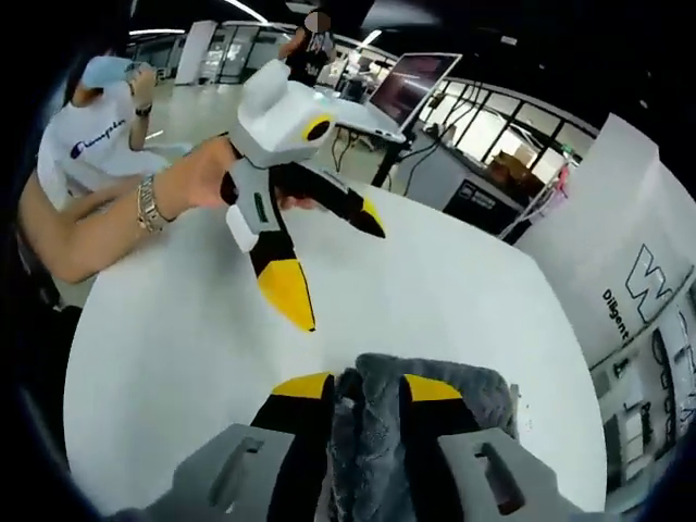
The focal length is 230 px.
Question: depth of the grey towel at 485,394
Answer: 17.5 cm

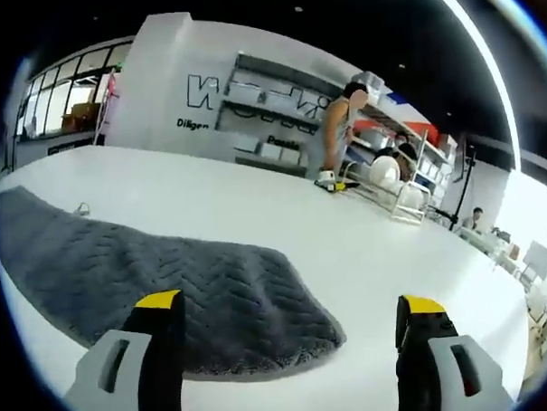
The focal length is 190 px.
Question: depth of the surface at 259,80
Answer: 221.5 cm

